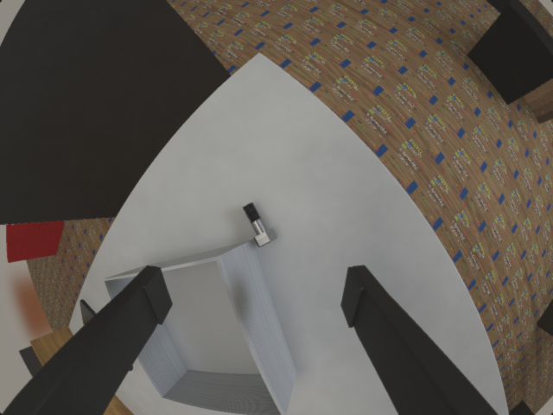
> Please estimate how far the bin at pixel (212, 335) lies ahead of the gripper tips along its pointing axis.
6.4 centimetres or so.
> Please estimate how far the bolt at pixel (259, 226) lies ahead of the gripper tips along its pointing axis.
7.7 centimetres or so.
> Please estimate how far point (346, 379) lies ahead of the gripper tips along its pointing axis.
2.4 centimetres or so.
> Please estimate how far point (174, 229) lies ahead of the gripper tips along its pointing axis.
10.6 centimetres or so.
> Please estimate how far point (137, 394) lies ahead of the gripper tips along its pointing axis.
4.7 centimetres or so.
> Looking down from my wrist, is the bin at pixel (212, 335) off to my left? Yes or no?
Yes
